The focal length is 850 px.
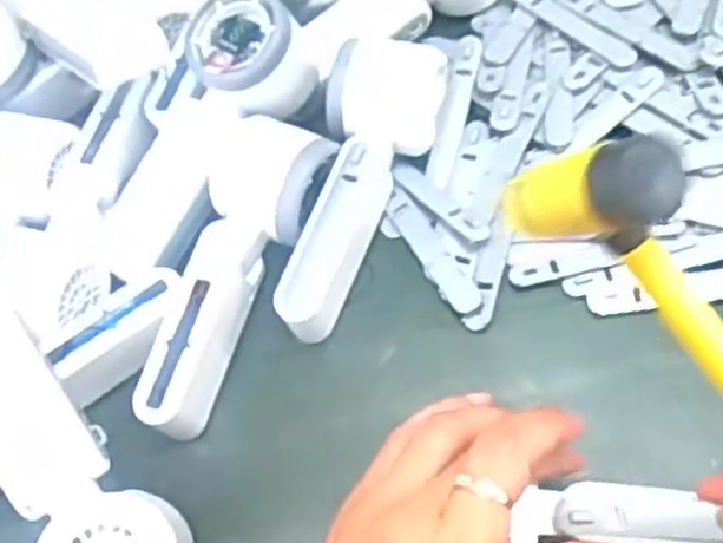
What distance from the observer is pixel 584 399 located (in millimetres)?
413

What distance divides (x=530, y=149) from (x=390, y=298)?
109mm

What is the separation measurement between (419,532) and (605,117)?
0.261 m

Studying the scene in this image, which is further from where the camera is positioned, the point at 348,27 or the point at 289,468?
the point at 348,27

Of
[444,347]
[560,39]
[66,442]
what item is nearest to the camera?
[66,442]

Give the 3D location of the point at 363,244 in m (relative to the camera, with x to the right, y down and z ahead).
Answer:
(0.001, -0.014, 0.456)

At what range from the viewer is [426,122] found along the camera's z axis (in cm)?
47.0

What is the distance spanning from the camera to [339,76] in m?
0.451

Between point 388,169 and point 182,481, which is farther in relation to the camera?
point 388,169

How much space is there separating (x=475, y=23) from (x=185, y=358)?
0.260 meters

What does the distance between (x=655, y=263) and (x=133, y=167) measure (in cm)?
31.0

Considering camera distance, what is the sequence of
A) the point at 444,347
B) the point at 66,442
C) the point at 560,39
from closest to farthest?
the point at 66,442 → the point at 444,347 → the point at 560,39

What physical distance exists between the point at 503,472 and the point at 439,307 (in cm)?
14.9

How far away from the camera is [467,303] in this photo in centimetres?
42.7

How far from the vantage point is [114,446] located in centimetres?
40.1

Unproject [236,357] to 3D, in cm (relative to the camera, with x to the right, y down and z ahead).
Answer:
(-6.3, 4.3, 43.2)

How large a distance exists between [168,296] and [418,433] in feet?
0.509

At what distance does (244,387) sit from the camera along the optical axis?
1.411 ft

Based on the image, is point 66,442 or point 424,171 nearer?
point 66,442

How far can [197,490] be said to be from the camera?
1.367 ft

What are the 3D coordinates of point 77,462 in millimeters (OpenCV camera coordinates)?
(-125, 84, 379)

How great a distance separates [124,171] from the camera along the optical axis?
0.469 m

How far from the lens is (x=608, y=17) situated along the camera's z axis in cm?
48.0
